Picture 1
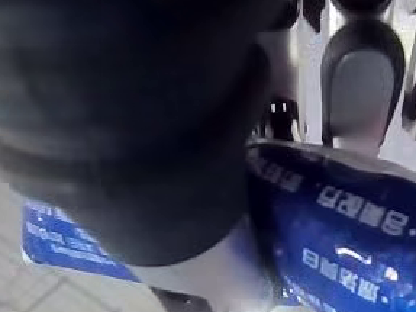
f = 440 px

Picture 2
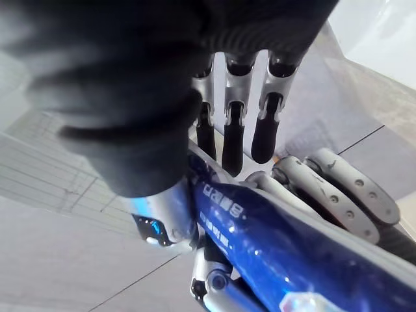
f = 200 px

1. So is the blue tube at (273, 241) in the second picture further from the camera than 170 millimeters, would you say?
No
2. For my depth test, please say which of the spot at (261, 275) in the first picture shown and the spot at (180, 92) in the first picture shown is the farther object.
That's the spot at (261, 275) in the first picture shown.
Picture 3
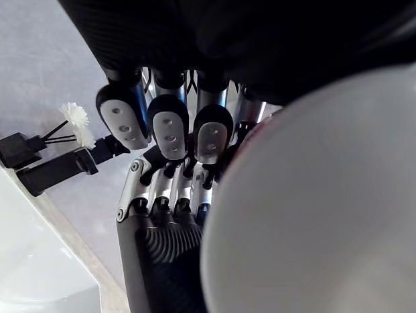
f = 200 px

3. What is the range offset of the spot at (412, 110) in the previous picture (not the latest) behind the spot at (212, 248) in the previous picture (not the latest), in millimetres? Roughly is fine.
by 120 millimeters
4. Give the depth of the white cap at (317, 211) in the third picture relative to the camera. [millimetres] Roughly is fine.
It's about 62 millimeters away.
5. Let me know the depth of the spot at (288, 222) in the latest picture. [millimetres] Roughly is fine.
The camera is 63 millimeters from the spot at (288, 222) in the latest picture.
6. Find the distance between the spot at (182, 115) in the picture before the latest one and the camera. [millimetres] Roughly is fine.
64 millimeters from the camera.
